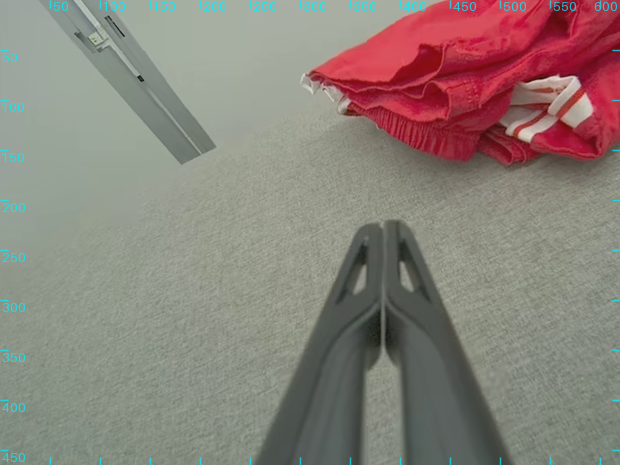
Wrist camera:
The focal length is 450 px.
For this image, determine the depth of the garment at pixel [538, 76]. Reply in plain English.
Roughly 0.209 meters from the viewpoint.

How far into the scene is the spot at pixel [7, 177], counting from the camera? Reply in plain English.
Estimated at 0.831 meters.

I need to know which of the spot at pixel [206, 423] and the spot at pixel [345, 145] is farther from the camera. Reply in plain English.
The farther one is the spot at pixel [345, 145].

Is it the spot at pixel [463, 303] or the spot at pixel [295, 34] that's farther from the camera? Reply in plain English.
Probably the spot at pixel [295, 34].

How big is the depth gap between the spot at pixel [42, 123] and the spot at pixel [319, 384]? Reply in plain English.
The spot at pixel [42, 123] is farther by 0.709 meters.

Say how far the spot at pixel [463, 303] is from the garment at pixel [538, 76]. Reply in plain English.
They're about 0.122 meters apart.

